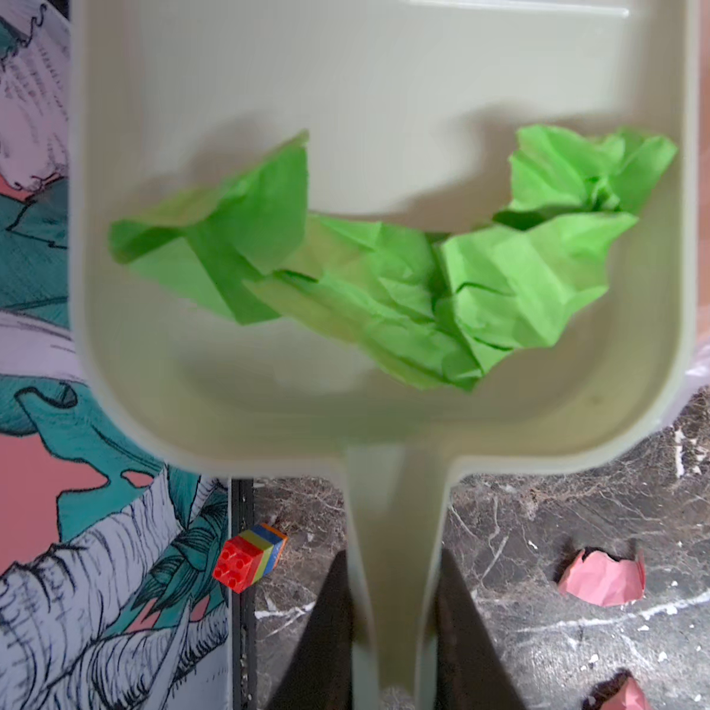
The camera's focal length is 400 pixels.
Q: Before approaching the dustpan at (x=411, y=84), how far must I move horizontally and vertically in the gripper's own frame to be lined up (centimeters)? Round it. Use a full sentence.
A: The alignment correction needed for the dustpan at (x=411, y=84) in the tool frame is 1 centimeter right and 10 centimeters up.
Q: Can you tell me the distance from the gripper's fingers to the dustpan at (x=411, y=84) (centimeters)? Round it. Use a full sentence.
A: The Euclidean distance from the gripper fingertips to the dustpan at (x=411, y=84) is 11 centimeters.
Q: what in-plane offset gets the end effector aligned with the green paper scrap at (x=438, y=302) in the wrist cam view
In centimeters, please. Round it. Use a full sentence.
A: The horizontal and vertical correction to target the green paper scrap at (x=438, y=302) is 1 centimeter right and 6 centimeters up.
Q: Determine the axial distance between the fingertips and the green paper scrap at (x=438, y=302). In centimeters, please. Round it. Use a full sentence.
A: The forward distance from the fingertips along the tool axis to the green paper scrap at (x=438, y=302) is 2 centimeters.
